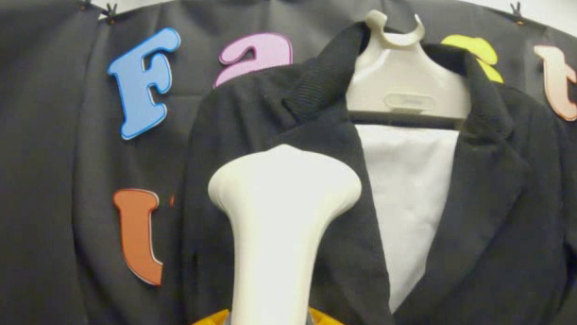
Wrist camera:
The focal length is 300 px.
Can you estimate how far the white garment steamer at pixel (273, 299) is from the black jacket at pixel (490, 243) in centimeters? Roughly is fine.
20
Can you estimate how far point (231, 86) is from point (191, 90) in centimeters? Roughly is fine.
53
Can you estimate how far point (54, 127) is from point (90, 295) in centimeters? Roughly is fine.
58
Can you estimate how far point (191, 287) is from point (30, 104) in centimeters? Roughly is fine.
76
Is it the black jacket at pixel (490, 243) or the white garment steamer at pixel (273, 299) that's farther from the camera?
black jacket
